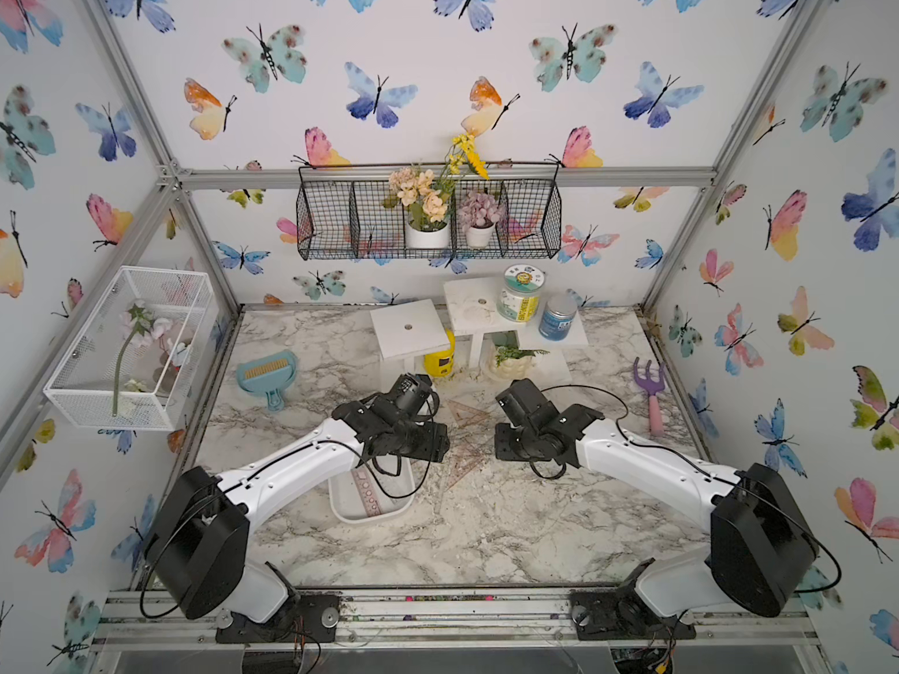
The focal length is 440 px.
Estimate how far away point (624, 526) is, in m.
0.858
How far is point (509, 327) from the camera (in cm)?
88.8
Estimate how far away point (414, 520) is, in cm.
86.5
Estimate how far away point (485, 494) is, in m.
0.898
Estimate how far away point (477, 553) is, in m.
0.828
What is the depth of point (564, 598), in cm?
78.4
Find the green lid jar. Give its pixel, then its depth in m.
(519, 298), 0.841 m
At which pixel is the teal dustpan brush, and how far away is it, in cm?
(260, 377), 107.3 cm
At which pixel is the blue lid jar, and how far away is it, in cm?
(555, 321), 90.4 cm
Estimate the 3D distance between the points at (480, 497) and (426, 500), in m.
0.110
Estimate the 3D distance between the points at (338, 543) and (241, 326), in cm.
66.0
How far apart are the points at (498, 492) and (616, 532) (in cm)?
23.6
